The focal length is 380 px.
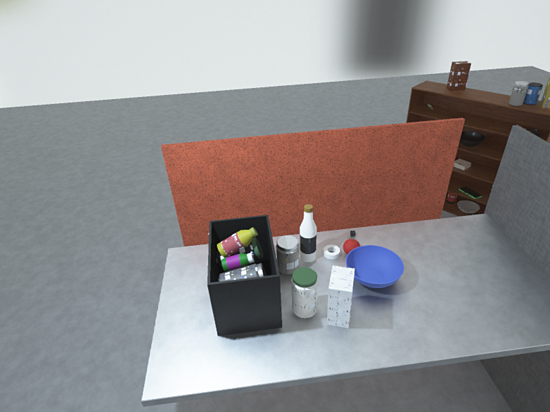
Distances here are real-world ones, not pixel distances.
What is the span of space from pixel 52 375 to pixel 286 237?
1386 mm

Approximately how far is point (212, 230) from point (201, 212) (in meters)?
0.578

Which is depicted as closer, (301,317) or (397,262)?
(301,317)

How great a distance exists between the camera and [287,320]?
3.901 feet

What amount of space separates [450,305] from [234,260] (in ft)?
2.324

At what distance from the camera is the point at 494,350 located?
42.15 inches

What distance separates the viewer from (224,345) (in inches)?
44.14

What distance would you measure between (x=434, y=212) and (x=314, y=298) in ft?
3.778

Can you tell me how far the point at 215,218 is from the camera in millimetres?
1860

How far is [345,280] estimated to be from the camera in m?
1.101

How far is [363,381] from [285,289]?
748mm

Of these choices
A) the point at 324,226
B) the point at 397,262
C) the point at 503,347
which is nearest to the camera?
the point at 503,347

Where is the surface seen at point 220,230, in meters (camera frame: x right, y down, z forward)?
(-0.186, 0.084, 1.294)

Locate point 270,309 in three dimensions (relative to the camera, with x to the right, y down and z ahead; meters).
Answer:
(-0.012, 0.308, 1.115)

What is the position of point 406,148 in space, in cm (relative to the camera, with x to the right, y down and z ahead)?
(61.9, -27.0, 177.1)

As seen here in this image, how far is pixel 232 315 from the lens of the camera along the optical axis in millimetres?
1108

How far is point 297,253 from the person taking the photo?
1317 millimetres

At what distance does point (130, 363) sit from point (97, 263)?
33.93 inches

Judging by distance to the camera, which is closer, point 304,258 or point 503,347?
point 503,347

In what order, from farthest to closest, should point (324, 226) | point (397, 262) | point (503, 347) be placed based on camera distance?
1. point (324, 226)
2. point (397, 262)
3. point (503, 347)

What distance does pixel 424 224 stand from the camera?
1.564 metres

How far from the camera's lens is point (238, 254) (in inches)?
46.68
